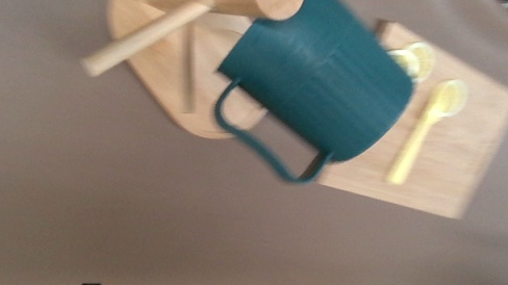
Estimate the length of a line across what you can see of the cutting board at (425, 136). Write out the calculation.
Physical size ~ 24.2 cm
Edge pixels: (388, 201), (467, 63)
Size in the image = sqrt((467 - 388)**2 + (201 - 63)**2) = 159 px
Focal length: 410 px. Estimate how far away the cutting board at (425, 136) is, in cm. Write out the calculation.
Distance from the camera = focal length * physical size / size in the image = 410 * 24.2 / 159 = 62.4 cm
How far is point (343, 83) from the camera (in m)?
0.215
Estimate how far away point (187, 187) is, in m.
0.511
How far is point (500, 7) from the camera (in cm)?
60.9
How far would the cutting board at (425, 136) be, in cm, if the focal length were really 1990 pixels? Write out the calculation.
Distance from the camera = focal length * physical size / size in the image = 1990 * 24.2 / 159 = 302.9 cm
